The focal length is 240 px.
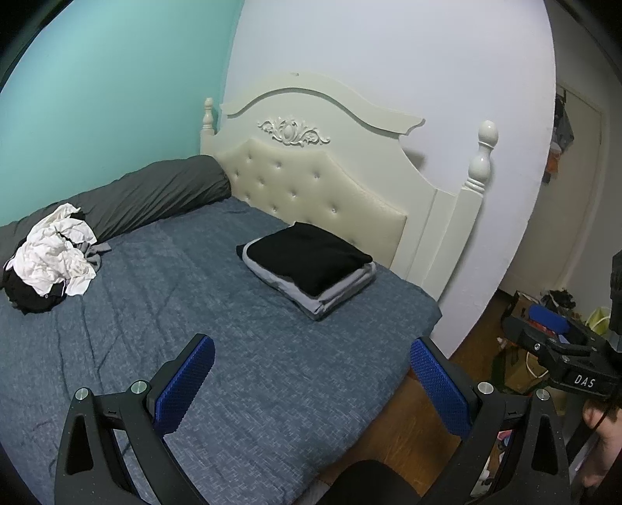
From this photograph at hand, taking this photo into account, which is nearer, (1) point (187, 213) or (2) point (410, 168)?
(2) point (410, 168)

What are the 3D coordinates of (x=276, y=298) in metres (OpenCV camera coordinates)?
(-0.095, 0.088, 0.630)

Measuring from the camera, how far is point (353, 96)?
23.75 inches

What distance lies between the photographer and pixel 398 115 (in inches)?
21.73

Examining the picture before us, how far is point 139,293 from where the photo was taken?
0.56m

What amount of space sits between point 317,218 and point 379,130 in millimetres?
393

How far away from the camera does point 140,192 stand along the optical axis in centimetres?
82.2

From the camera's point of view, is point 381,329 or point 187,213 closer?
point 381,329

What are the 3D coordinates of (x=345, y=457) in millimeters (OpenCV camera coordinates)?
(119, 686, 653)

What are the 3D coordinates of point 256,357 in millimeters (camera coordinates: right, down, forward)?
(-117, 193, 473)

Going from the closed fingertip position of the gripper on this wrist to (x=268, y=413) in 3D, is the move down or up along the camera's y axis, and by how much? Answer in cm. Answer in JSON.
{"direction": "down", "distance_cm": 22.8}

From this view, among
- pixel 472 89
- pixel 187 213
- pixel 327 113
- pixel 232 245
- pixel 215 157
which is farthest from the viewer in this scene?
pixel 215 157

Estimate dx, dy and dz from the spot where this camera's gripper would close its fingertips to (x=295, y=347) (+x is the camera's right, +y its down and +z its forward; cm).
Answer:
(-3.6, 14.4, 37.3)

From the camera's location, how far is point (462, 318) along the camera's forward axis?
2.412ft

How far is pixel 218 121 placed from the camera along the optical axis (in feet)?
3.87

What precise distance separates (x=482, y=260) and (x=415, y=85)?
610 millimetres

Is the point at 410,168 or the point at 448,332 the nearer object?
the point at 410,168

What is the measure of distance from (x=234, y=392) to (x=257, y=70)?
4.401 feet

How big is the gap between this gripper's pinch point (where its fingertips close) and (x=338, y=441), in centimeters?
33.9

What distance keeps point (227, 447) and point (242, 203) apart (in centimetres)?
101.6

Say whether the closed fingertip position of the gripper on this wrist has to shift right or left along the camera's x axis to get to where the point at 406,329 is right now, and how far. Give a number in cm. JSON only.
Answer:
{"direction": "right", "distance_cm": 24.2}

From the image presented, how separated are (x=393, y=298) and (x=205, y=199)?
3.037 ft

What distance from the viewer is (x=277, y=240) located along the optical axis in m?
0.69

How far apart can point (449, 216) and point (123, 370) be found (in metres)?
0.90

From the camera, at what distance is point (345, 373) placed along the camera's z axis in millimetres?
455

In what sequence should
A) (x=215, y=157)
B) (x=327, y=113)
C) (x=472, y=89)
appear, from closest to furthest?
(x=472, y=89) → (x=327, y=113) → (x=215, y=157)

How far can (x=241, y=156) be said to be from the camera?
1009mm
